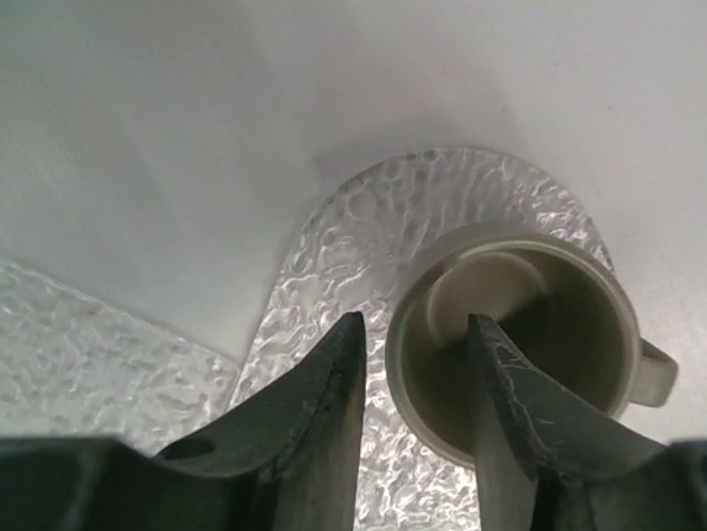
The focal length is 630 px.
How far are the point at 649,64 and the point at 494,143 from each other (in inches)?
2.25

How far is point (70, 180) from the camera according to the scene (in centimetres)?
21.8

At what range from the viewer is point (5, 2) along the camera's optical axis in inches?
8.24

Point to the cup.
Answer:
[531, 340]

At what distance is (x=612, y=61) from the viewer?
0.196 m

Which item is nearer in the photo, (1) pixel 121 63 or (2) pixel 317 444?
(2) pixel 317 444

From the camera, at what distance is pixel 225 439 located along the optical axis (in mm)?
80

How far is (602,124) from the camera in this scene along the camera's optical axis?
20.0 cm

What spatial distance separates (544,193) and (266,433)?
0.501 feet

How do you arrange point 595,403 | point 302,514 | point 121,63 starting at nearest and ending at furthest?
point 302,514, point 595,403, point 121,63

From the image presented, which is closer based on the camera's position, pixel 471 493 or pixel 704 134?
pixel 704 134

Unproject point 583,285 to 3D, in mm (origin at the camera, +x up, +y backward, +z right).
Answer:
(-6, -168, 64)

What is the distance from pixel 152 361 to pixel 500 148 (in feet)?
0.462

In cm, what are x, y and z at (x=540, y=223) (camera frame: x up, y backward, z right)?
(1.4, -20.8, 6.4)

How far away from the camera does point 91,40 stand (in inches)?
8.24

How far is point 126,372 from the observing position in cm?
22.9

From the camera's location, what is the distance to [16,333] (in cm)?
22.9

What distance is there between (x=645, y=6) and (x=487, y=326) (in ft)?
0.433
